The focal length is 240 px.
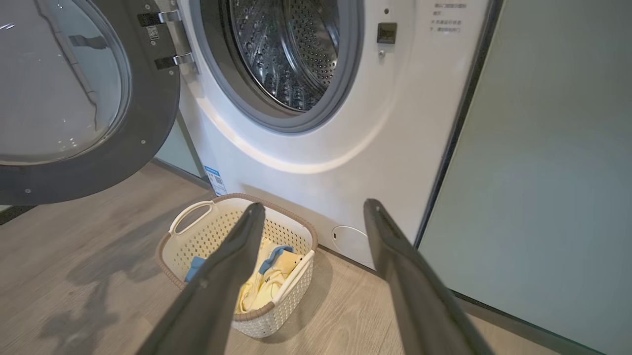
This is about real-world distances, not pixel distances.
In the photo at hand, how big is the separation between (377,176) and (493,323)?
398 millimetres

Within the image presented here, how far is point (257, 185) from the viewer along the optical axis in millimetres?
604

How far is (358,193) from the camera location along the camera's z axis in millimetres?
429

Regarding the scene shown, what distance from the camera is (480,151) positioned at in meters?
0.283

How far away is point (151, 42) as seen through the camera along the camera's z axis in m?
0.425

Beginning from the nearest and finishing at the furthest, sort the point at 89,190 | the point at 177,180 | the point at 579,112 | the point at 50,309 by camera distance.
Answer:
1. the point at 579,112
2. the point at 89,190
3. the point at 50,309
4. the point at 177,180

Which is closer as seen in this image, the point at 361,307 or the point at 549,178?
the point at 549,178

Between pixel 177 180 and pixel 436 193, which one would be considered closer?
pixel 436 193

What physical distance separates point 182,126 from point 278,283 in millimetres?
496

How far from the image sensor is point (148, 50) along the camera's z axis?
1.392 feet

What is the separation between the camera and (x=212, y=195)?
83.6cm

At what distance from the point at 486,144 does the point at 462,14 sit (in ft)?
0.462

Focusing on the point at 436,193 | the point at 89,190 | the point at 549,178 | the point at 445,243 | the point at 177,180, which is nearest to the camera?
the point at 549,178

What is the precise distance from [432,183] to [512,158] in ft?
0.316

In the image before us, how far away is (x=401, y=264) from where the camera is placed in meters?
0.074

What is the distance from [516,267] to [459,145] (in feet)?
0.706

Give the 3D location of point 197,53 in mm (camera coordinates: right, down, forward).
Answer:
(-236, -248, 476)

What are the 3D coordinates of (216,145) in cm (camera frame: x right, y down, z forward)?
(-24.6, -8.0, 60.0)

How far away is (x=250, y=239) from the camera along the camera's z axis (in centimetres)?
8.5

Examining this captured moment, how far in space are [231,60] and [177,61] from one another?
10.6cm

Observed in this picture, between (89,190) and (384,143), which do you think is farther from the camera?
(89,190)

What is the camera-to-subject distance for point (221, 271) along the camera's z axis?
7.1 cm

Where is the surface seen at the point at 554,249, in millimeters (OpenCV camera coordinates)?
(308, 93, 299)
